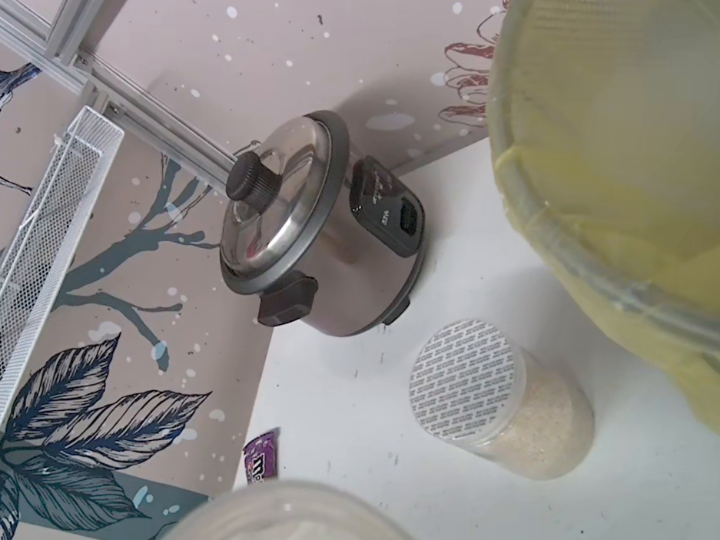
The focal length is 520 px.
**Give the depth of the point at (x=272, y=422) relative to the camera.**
roughly 27.2 inches

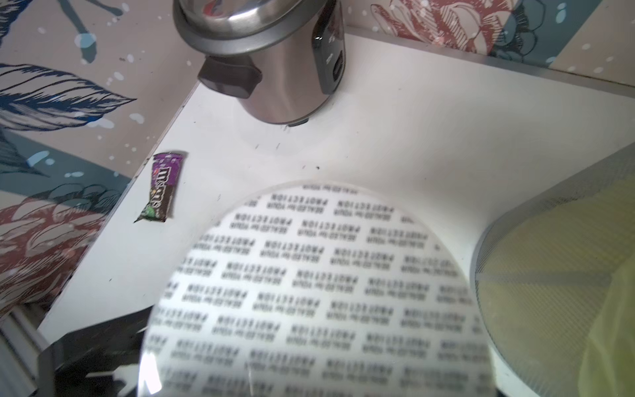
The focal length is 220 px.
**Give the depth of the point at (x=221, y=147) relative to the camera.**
roughly 16.4 inches

